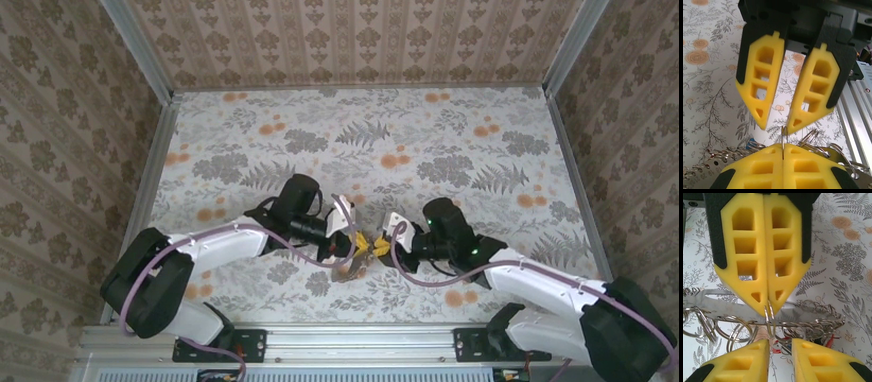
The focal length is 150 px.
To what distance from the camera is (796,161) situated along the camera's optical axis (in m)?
0.071

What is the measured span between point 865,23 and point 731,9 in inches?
15.70

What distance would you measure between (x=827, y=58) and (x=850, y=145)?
19.2 centimetres

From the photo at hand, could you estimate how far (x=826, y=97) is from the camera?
0.097 metres

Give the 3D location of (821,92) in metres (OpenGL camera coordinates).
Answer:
(0.029, 0.001, -0.101)

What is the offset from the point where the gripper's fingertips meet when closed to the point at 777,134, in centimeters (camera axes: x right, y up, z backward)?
(-0.3, -2.3, -12.8)

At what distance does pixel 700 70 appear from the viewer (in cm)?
26.4

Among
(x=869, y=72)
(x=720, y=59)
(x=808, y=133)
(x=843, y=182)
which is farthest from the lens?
(x=869, y=72)

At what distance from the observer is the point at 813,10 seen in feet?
0.295

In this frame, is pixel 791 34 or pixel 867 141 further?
pixel 867 141

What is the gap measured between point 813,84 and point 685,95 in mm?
209

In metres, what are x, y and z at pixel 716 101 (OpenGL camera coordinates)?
(-0.093, -0.011, -0.234)

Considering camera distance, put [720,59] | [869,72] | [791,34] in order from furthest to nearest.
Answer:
[869,72]
[720,59]
[791,34]

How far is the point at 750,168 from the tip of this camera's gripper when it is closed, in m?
0.029

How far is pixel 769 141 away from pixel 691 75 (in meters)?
0.169

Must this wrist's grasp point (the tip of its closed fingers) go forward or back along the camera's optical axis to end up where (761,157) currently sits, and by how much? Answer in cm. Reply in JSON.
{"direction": "back", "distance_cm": 2.0}

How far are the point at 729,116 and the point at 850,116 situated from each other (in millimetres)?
204

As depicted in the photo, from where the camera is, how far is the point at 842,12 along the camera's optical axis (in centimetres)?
8.8

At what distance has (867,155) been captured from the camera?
8.98 inches

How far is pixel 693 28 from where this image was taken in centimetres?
32.9

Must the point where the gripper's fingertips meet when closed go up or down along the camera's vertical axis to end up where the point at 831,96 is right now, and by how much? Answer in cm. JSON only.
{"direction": "up", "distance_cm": 3.3}

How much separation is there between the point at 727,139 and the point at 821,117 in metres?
0.148

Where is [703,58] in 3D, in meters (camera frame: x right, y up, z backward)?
(-0.136, 0.065, -0.282)

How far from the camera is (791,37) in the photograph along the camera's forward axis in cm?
12.5

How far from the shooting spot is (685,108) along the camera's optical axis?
8.60 inches

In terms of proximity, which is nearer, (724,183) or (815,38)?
(724,183)

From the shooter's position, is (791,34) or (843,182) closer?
(843,182)
